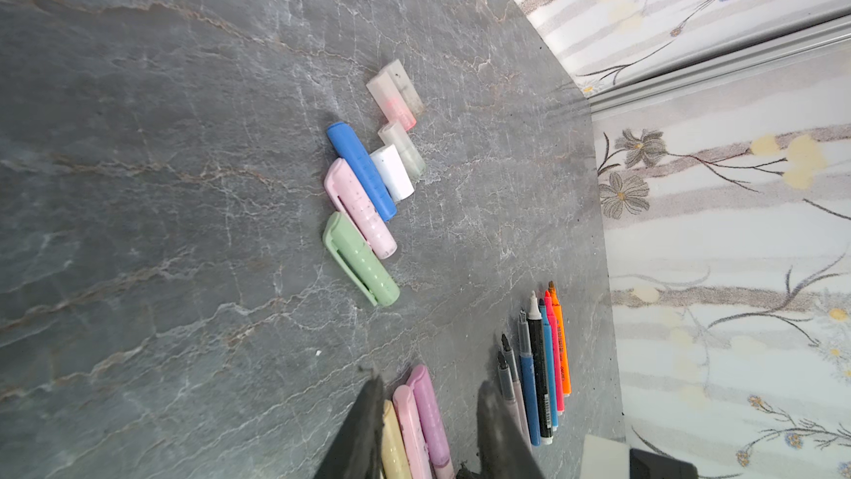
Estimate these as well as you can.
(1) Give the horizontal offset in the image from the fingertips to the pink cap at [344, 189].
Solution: left: 4.3 cm
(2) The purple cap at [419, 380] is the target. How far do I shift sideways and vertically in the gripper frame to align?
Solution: left: 0.5 cm, then down: 8.6 cm
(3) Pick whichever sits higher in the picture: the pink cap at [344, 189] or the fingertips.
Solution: the pink cap at [344, 189]
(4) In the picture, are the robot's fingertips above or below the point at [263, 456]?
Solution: above
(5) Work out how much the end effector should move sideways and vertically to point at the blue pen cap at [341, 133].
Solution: left: 4.6 cm, then up: 4.3 cm
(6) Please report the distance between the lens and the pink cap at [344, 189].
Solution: 17.0 cm
